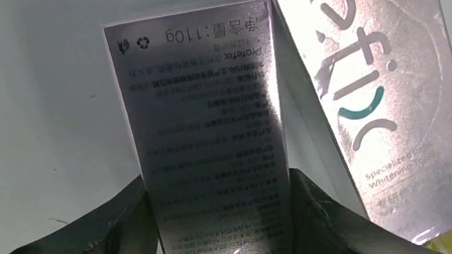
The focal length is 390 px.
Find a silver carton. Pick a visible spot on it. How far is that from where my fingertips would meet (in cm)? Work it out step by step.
Where the fingertips would meet: pixel (224, 174), depth ≈ 14.9 cm
Silver carton: pixel (196, 70), depth ≈ 10.3 cm
Ahead = object depth − fingertip depth = 10.3 − 14.9 = -4.6 cm
Right of the fingertips ≈ -0.7 cm
Down from the fingertips ≈ -3.3 cm
Total distance = √(ahead² + right² + down²) = √((-4.6)² + (-0.7)² + (-3.3)²) = 5.7 cm
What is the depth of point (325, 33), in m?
0.11
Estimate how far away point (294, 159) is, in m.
0.16
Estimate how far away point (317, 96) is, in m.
0.12
